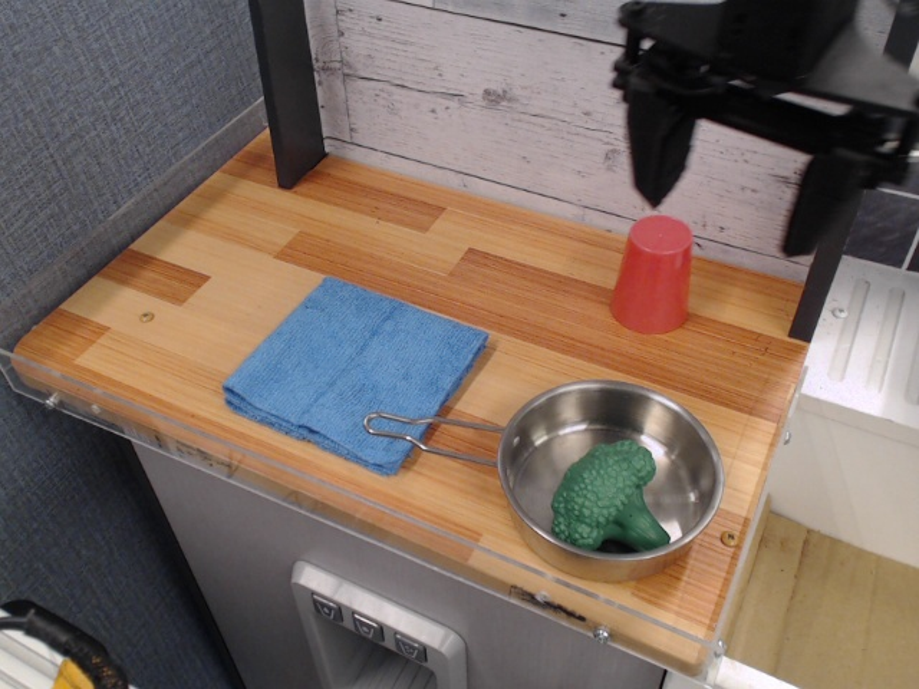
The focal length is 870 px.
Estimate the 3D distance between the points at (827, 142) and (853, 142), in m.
0.012
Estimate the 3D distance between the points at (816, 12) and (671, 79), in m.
0.060
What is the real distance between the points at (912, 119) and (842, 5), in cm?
3.9
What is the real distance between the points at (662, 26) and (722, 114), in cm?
3.4
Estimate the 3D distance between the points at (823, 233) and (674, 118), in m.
0.063
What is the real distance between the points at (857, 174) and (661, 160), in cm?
6.8
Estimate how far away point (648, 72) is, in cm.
28.8
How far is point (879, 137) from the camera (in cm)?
25.8
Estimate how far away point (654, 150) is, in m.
0.302
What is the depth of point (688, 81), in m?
0.289
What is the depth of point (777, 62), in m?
0.253
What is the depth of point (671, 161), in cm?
31.7
